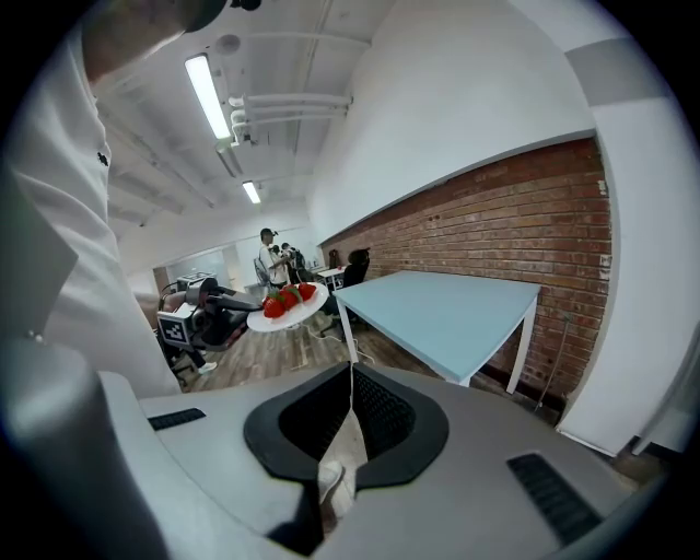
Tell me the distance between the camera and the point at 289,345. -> 2.15m
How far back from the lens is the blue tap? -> The camera can't see the blue tap from here.
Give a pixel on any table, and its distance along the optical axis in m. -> 448,306, 0.68m
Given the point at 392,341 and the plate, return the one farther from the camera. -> the point at 392,341
